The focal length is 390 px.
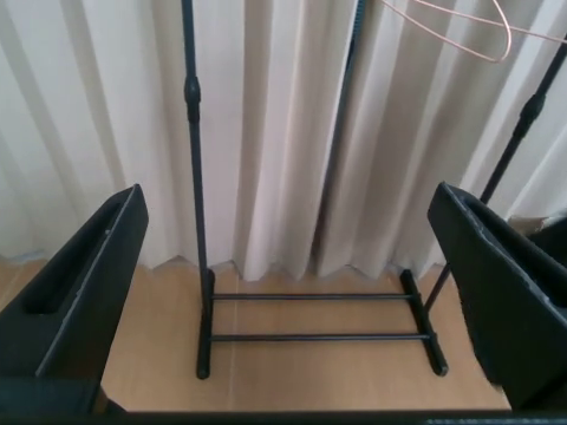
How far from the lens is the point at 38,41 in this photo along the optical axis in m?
0.888

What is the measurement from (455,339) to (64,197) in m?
1.390

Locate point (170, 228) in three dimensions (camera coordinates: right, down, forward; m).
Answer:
(-0.400, 0.055, 1.365)

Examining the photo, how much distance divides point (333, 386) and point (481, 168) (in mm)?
824

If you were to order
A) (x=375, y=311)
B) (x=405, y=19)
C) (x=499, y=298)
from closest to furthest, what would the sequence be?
(x=499, y=298), (x=405, y=19), (x=375, y=311)

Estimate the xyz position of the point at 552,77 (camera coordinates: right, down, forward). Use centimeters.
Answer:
(54.1, -27.3, 80.6)

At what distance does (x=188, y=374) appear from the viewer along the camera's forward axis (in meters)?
1.170

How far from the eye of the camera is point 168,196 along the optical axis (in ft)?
4.164

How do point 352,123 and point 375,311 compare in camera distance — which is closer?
point 352,123

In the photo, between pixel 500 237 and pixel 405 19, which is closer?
pixel 500 237

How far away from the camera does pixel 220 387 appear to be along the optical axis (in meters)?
1.151

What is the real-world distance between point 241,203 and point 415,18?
2.297 ft

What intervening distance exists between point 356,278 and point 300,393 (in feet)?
1.644

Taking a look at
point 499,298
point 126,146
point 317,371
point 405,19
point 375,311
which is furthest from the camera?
point 375,311

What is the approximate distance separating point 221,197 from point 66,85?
532 mm

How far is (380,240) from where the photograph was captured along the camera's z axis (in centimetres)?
134.4

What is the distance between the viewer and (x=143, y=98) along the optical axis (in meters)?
1.010

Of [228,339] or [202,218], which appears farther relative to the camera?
[228,339]

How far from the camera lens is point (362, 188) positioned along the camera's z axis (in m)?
1.244

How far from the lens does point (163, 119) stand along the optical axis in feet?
3.549

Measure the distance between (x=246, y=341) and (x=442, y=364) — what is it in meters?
0.622

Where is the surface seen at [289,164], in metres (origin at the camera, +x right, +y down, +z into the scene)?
(0.020, -0.148, 1.197)

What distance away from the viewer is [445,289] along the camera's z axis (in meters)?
1.496
